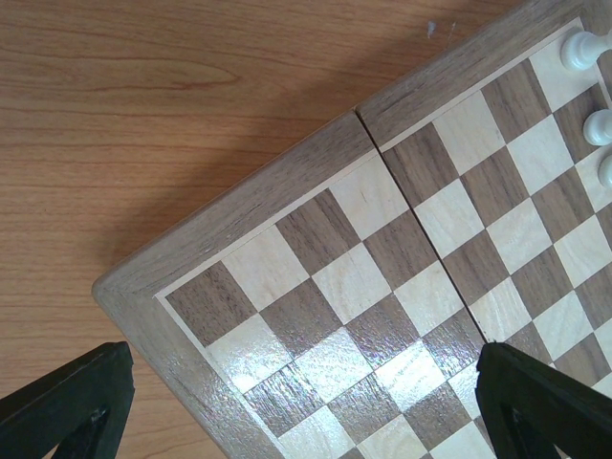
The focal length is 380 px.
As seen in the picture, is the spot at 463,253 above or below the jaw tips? Above
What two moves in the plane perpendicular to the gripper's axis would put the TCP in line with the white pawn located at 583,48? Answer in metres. Right: 0.136 m, then up: 0.076 m
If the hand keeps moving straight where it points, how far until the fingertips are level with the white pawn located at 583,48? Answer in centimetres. Approx. 13.1 cm
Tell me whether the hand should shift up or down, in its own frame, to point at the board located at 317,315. Down
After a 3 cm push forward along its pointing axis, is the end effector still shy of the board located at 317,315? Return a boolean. True
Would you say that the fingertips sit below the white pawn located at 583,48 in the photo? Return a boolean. True
